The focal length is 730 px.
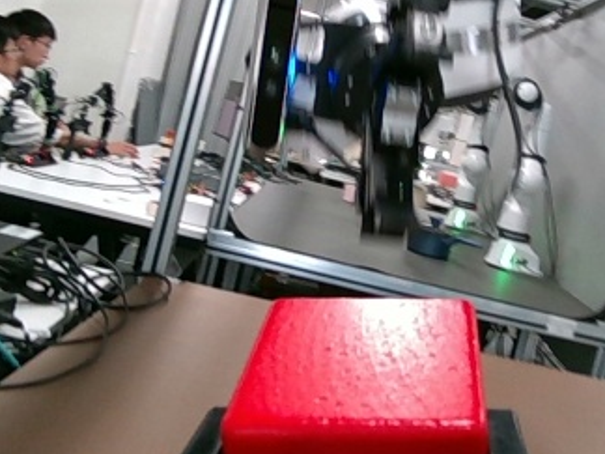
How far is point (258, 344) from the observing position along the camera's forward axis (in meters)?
0.16

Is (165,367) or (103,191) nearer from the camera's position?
(165,367)

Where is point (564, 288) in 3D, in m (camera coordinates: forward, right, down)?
(2.484, 0.928, 0.219)

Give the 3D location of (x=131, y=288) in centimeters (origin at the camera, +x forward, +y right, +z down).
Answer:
(131.4, -28.9, 10.3)

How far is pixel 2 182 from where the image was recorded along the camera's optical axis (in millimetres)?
2145

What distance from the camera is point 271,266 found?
6.456ft

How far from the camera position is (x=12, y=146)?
8.219 ft

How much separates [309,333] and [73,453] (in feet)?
2.13

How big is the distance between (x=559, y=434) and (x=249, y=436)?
1.04 metres

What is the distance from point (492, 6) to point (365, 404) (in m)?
0.47

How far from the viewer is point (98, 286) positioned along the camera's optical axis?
126.6cm

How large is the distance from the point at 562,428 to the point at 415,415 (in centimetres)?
106.7

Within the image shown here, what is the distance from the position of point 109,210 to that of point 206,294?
79.0 cm

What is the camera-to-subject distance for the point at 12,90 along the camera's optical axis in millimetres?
2491

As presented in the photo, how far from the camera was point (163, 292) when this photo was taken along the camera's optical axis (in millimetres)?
1328

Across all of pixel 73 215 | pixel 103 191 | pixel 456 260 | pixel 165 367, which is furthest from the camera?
pixel 456 260

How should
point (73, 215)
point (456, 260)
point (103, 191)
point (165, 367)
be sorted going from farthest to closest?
point (456, 260) → point (103, 191) → point (73, 215) → point (165, 367)

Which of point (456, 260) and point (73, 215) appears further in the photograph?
point (456, 260)

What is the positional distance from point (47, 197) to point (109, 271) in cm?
82.5

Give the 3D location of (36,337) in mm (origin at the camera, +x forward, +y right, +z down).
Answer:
(1016, -343, 141)

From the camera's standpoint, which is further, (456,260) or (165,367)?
(456,260)

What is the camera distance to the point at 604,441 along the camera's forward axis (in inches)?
42.25

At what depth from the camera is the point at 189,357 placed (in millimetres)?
1055
